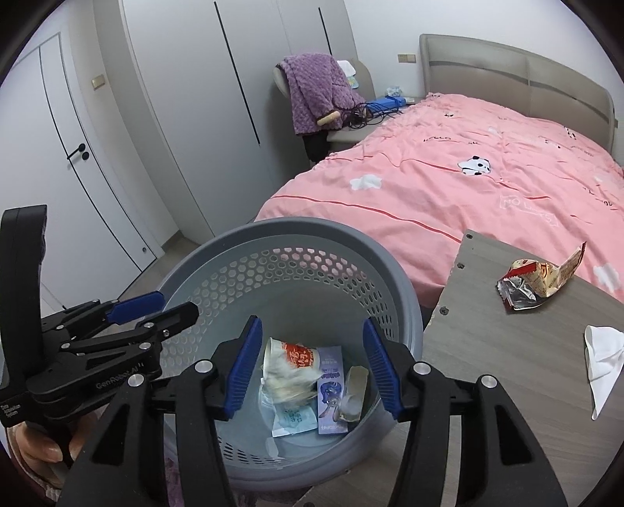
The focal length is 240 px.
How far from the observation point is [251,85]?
1.051 meters

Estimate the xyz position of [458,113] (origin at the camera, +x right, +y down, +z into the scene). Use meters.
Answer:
(0.755, -0.767, 0.897)

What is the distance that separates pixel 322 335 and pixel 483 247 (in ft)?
0.866

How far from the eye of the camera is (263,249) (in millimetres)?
289

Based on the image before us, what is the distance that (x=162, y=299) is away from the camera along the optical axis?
0.619 ft

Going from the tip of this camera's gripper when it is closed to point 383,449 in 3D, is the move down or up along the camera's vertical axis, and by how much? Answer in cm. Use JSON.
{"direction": "down", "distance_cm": 8.7}

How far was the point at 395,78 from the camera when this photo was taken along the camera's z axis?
1698 millimetres

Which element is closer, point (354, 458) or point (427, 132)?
point (354, 458)

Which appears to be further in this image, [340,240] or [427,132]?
[427,132]

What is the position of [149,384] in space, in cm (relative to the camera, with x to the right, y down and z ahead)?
(-6.0, 4.5, 6.4)

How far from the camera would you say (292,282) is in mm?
319

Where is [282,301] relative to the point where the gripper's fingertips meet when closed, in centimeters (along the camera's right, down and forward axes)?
(-4.5, 2.0, 20.6)

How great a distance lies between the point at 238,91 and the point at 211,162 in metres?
0.438

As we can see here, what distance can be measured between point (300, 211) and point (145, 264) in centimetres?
149.4

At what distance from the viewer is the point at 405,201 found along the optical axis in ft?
1.366

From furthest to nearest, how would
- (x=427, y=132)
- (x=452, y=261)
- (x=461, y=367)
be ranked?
(x=427, y=132)
(x=452, y=261)
(x=461, y=367)

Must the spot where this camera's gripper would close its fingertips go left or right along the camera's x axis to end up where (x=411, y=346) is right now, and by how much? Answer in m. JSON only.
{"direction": "right", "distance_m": 0.062}

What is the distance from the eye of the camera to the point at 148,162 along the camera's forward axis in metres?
1.096

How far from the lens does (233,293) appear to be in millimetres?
308

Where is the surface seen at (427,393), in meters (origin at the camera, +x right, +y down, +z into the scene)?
(0.036, 0.042, 0.061)

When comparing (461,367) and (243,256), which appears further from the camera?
(243,256)

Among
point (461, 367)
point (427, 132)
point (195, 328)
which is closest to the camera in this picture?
point (461, 367)

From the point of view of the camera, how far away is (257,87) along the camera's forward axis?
1088 mm

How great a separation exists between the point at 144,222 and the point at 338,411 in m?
1.652

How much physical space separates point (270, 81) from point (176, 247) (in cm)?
128.2

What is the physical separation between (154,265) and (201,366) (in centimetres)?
175.7

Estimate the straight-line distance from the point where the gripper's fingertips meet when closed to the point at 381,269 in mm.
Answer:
95
